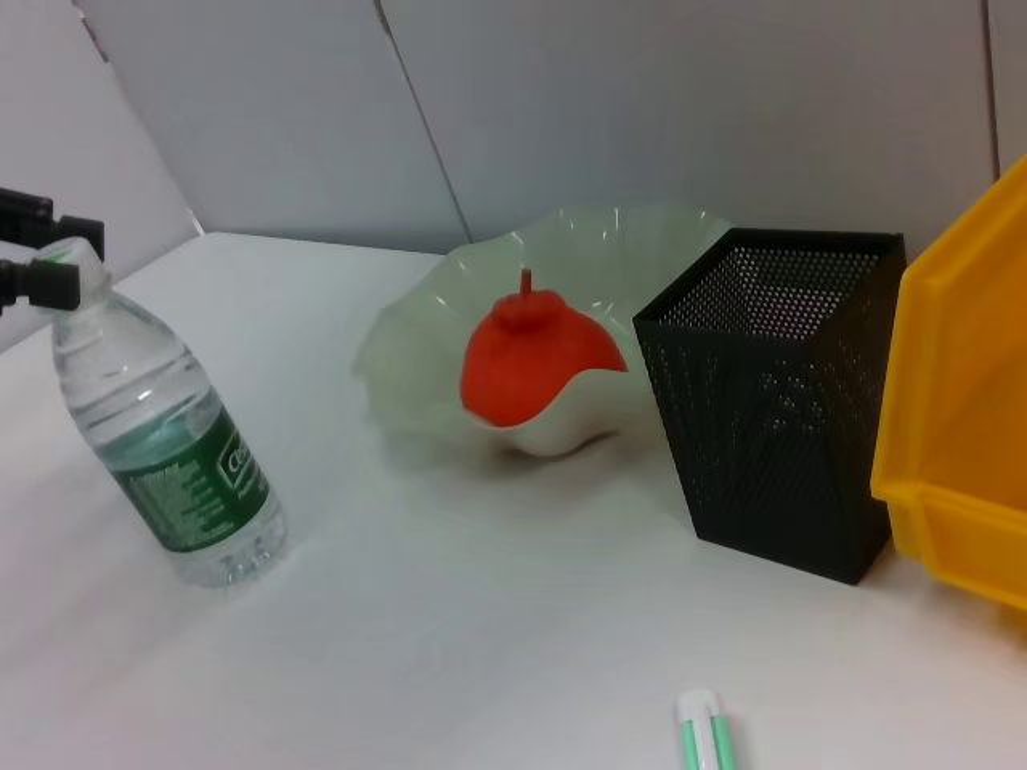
Operator: how long is the bottle at (x=140, y=397) actually, not in the image
I need it in centimetres. No need to be exact. Return JSON.
Robot: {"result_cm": 18}
Operator: Given the bottle at (x=140, y=397) and the pen holder at (x=764, y=344), return the one farther from the camera. Return JSON.
Robot: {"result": "bottle"}
Operator: Give an estimate of the distance between the fruit plate at (x=607, y=257) and the pen holder at (x=764, y=344). I need it in centimetres. No need to be exact. Return JSON.
Robot: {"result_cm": 27}
Operator: Checking: how far is the fruit plate at (x=607, y=257) from my camera right now, in centimetres? No need to be exact. Return JSON.
Robot: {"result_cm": 58}
